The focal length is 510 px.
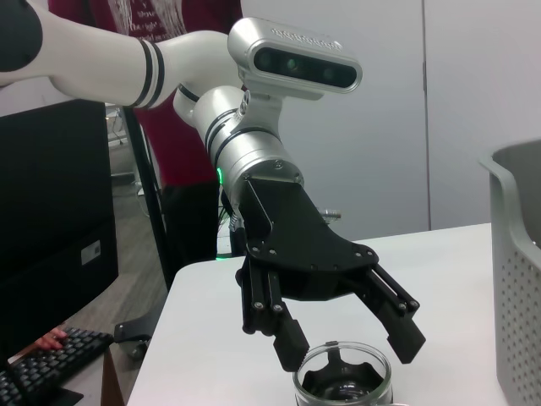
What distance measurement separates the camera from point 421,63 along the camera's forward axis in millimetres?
667

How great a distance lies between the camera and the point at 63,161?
2.591 feet

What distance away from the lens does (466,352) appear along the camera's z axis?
461 millimetres

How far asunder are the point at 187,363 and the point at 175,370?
13 mm

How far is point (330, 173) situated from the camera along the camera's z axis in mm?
732

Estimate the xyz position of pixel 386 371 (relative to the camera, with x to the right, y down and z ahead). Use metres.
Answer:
(0.084, 0.124, 0.388)

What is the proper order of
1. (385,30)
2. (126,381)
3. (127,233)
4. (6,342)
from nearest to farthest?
1. (385,30)
2. (6,342)
3. (126,381)
4. (127,233)

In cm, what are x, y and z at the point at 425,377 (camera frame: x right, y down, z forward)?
(12.7, 14.5, 43.9)

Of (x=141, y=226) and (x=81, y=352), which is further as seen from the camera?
(x=141, y=226)

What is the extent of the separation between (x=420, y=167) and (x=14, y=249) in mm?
591

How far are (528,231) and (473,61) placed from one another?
13.18 inches

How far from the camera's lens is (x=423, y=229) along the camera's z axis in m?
0.772

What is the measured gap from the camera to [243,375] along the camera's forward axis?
47.8 centimetres

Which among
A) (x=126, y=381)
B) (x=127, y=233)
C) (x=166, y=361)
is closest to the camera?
(x=166, y=361)

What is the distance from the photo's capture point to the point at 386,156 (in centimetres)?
72.1

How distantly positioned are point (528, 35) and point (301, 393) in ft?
1.752

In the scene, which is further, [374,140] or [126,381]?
[126,381]

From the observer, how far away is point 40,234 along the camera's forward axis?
2.557 feet

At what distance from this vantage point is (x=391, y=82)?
67.8 cm

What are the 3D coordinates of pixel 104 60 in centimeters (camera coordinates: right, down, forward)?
(-13.7, -11.7, 41.4)

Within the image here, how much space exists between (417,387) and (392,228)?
1.171ft

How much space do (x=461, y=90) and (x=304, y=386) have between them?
45.6 cm

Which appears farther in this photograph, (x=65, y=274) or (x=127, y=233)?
(x=127, y=233)
